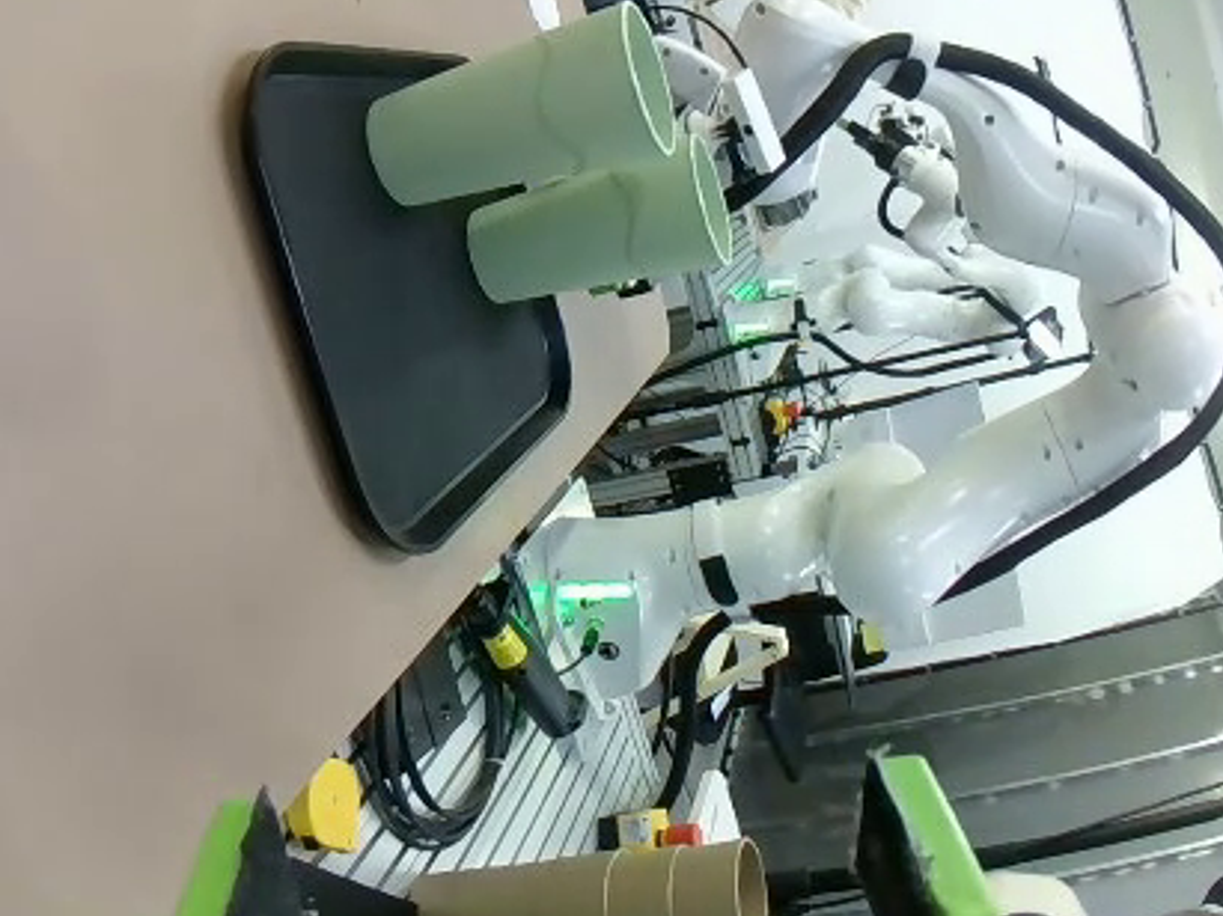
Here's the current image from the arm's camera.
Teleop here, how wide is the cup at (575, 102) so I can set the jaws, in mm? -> 71 mm
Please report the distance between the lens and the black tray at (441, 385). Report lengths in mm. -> 622 mm
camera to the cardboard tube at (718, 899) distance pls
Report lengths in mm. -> 638 mm
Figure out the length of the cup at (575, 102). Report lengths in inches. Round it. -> 7 in
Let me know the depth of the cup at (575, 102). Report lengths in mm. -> 520 mm
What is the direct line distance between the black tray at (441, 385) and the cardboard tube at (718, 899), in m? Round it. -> 0.37 m
